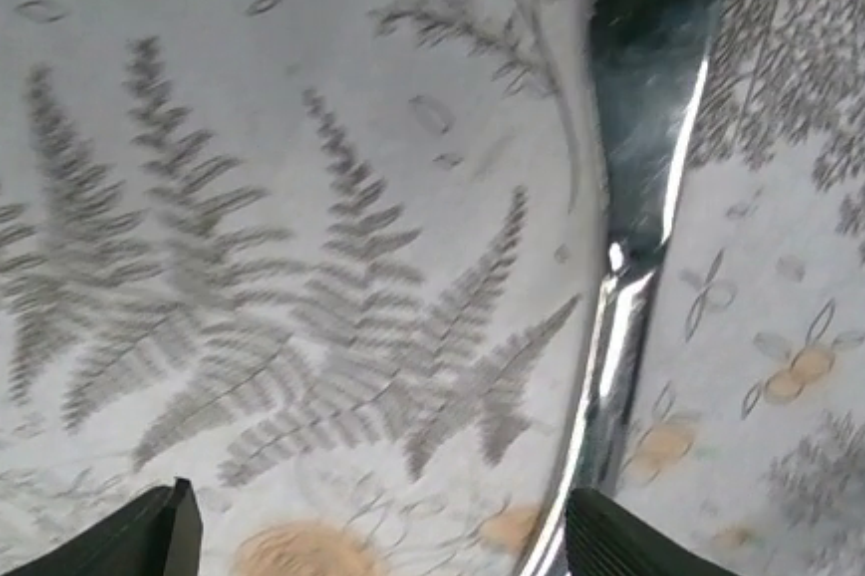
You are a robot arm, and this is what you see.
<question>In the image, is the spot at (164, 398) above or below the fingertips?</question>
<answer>Above.</answer>
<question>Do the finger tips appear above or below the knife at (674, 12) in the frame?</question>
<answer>Below.</answer>
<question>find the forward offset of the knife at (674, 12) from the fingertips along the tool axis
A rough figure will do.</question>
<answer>Approximately 6cm.</answer>
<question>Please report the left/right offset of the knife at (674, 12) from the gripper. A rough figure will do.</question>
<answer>Right 5cm.</answer>
